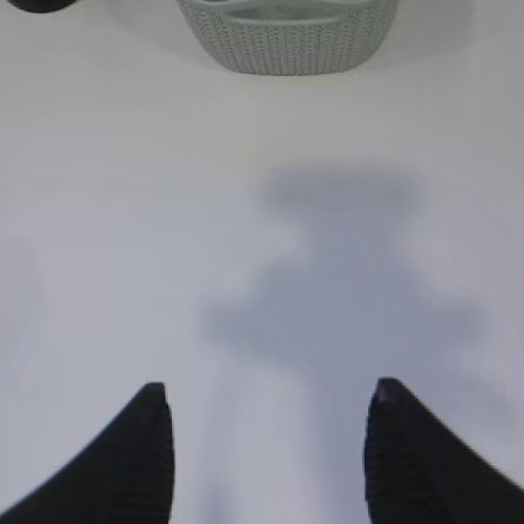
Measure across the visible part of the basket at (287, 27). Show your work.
Physical size ≈ 13.0 cm
Edges: (195, 38), (385, 38)
Apparent size = 385 − 195 = 190 px
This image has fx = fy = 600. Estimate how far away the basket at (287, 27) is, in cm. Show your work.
Distance = focal length × physical size ÷ apparent size = 600 × 13.0 ÷ 190 = 41.1 cm
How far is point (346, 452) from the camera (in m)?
0.371
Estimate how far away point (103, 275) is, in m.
0.414
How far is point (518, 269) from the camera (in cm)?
39.4
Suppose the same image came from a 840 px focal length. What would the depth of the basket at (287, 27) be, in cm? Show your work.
Distance = focal length × physical size ÷ apparent size = 840 × 13.0 ÷ 190 = 57.5 cm
